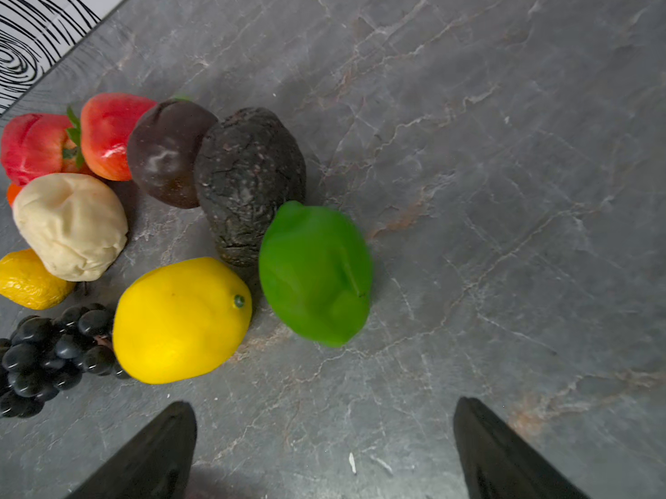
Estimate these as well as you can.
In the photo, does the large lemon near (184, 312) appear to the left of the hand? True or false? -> True
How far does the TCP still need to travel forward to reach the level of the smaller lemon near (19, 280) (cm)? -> 14.3
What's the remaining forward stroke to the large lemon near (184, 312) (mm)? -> 59
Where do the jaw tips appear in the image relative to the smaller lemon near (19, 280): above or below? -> Below
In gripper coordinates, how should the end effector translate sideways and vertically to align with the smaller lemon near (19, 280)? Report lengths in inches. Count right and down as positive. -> [-9.9, 1.9]
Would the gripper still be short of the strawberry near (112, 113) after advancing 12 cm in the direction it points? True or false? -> True
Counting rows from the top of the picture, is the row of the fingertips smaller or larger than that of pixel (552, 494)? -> Smaller
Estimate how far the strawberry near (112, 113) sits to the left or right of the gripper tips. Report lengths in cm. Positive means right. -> -15.2
